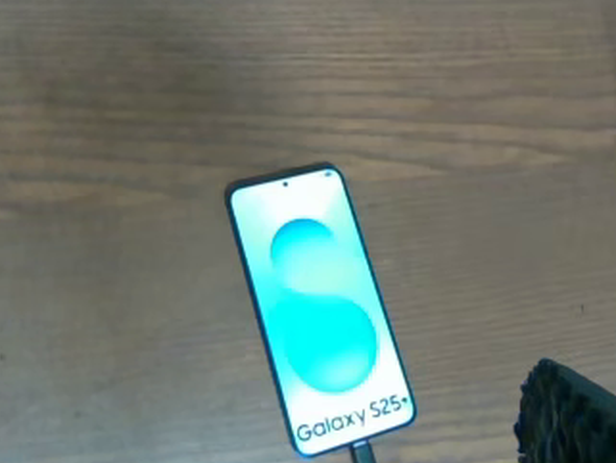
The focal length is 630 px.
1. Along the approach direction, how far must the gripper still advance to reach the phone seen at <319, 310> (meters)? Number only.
0.222
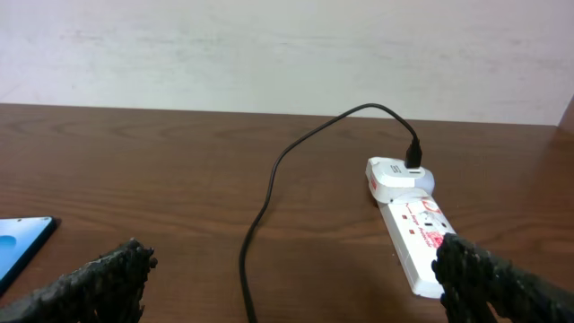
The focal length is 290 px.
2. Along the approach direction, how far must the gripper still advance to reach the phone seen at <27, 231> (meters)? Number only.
0.177
